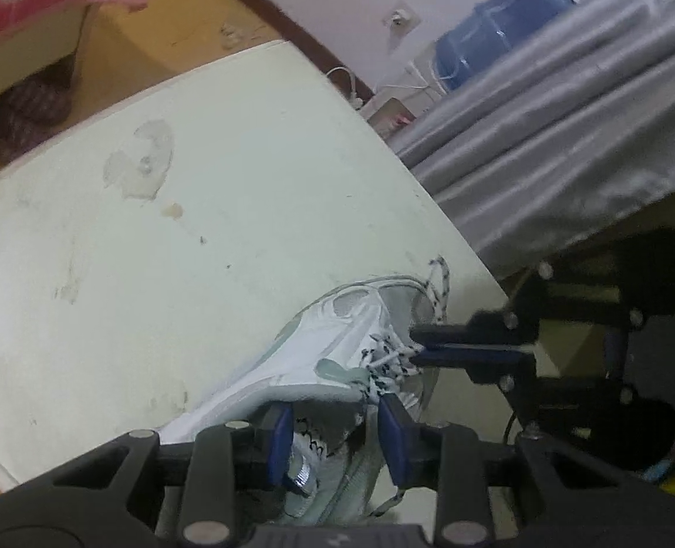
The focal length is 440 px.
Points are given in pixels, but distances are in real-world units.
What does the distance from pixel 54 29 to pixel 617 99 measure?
101.3 cm

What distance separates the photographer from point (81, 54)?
74.6 cm

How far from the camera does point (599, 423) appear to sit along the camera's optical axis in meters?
0.174

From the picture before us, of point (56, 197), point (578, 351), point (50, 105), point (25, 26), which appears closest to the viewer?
point (56, 197)

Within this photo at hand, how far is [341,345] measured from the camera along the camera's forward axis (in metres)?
0.191

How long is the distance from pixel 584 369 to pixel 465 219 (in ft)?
1.671

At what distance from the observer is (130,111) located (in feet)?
0.852

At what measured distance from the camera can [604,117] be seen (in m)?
0.625

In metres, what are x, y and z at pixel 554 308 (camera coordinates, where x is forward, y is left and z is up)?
(0.182, -0.098, -0.014)

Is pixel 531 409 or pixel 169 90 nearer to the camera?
pixel 531 409

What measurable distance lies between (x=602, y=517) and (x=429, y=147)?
0.973m

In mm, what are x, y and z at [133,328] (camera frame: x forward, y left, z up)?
(216, 109, -28)

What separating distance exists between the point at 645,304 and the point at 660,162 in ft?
1.716

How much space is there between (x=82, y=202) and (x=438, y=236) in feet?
0.978

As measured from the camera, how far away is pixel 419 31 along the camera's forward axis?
3.561 feet

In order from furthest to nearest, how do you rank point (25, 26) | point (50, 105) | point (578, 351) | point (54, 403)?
1. point (578, 351)
2. point (50, 105)
3. point (25, 26)
4. point (54, 403)

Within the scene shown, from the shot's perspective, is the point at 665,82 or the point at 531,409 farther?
the point at 665,82

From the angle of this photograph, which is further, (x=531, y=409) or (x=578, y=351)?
(x=578, y=351)

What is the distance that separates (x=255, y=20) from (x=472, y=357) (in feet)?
4.563

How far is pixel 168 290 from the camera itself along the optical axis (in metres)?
0.236

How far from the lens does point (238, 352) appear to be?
248mm

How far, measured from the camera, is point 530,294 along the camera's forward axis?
187 millimetres

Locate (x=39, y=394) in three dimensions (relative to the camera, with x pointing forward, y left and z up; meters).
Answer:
(0.174, 0.148, -0.057)
